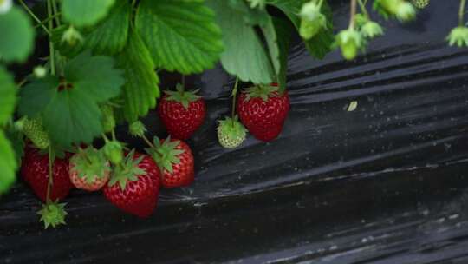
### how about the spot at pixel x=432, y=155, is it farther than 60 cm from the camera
yes

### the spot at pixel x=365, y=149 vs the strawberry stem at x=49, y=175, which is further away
spot at pixel x=365, y=149

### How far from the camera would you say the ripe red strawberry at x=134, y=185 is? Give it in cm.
60.8

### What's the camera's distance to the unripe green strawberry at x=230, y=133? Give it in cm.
64.8

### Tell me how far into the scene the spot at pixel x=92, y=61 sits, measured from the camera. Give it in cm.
51.3

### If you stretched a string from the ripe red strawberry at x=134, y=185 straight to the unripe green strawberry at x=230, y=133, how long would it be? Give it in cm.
7.7

